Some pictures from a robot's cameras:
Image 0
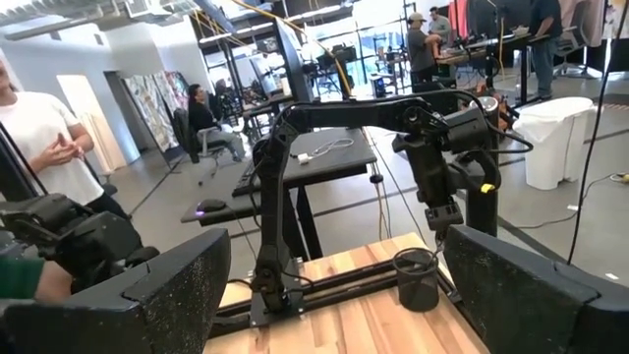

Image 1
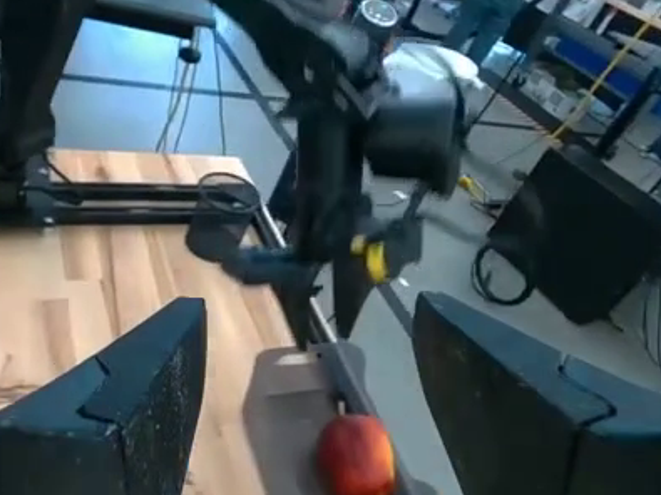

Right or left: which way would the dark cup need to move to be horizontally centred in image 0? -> Left
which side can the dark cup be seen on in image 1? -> Left
